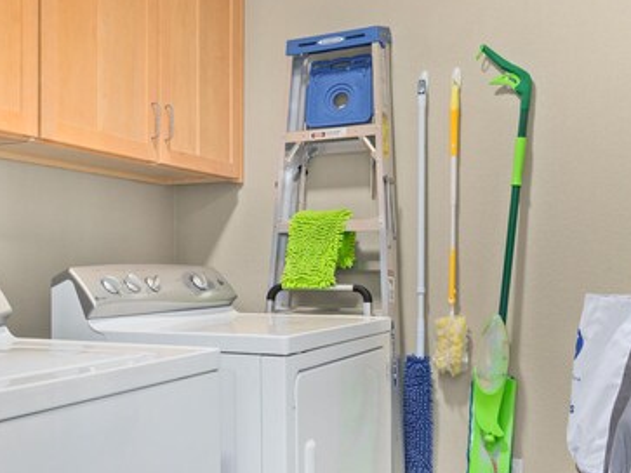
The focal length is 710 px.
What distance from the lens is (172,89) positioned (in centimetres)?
240

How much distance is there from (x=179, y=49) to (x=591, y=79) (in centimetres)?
138

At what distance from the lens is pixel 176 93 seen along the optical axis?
2.42m

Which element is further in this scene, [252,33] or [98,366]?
[252,33]

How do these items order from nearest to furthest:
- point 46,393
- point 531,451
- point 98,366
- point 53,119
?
point 46,393 → point 98,366 → point 53,119 → point 531,451

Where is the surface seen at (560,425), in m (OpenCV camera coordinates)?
(0.81, 0.63, 2.44)

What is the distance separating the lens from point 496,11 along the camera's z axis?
8.47ft

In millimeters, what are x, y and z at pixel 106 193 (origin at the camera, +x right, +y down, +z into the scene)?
(-780, -160, 2575)

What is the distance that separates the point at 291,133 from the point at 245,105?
0.29 meters

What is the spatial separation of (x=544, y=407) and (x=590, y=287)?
16.8 inches

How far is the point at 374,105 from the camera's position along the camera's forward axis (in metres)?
2.60

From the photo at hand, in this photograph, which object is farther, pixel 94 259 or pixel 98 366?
pixel 94 259

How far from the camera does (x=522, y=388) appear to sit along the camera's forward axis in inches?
97.9

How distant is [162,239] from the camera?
2.94 metres

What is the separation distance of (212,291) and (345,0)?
1.25 meters

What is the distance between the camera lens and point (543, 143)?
2509mm

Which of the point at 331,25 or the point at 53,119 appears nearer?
the point at 53,119

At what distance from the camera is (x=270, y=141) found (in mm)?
2862

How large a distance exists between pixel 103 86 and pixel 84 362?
113 cm

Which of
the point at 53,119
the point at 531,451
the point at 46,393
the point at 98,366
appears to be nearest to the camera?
the point at 46,393

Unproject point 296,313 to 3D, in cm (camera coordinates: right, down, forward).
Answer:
(-7, 29, 263)

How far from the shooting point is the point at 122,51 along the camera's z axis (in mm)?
2134

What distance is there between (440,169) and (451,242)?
0.88 ft
